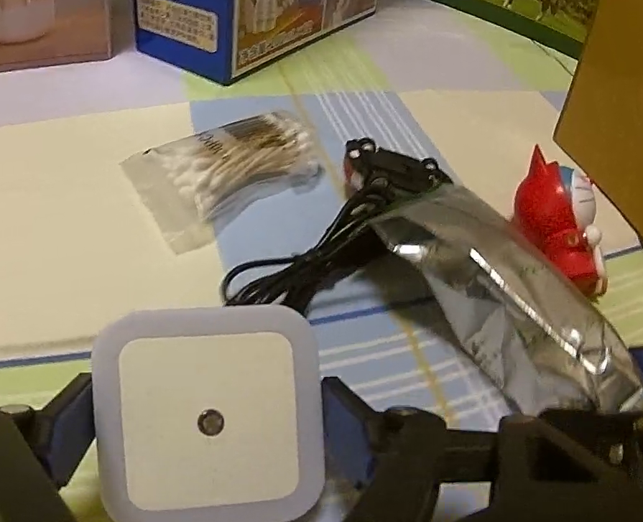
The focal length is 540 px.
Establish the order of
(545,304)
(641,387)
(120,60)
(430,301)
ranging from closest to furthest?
(641,387) < (545,304) < (430,301) < (120,60)

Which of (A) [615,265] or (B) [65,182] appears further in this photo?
(A) [615,265]

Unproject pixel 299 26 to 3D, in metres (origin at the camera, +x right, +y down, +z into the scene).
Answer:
(-0.011, -0.174, 0.374)

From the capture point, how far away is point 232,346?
136 millimetres

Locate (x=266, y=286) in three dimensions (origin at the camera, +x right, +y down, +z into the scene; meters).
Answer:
(-0.022, 0.010, 0.214)

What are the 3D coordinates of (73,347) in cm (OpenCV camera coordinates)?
(-9.5, 3.5, 19.1)

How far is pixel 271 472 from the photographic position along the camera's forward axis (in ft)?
0.431

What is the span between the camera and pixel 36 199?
24.1cm

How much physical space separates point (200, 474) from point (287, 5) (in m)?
0.322

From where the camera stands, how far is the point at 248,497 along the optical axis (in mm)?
128

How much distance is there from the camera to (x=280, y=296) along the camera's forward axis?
0.217 metres

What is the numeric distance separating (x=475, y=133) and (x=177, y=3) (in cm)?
21.6

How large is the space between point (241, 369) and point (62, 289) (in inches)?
4.54

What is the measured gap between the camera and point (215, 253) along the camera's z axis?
0.237 m

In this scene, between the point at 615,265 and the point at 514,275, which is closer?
the point at 514,275

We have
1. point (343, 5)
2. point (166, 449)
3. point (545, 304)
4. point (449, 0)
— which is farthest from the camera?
point (449, 0)

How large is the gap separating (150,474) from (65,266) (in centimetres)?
12.7

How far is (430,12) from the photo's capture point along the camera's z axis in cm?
50.8

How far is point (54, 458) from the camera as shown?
0.094 meters

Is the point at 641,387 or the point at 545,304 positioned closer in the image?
the point at 641,387

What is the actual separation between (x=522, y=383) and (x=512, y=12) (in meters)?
0.453

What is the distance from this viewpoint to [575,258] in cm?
23.8

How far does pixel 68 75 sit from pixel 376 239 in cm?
24.7
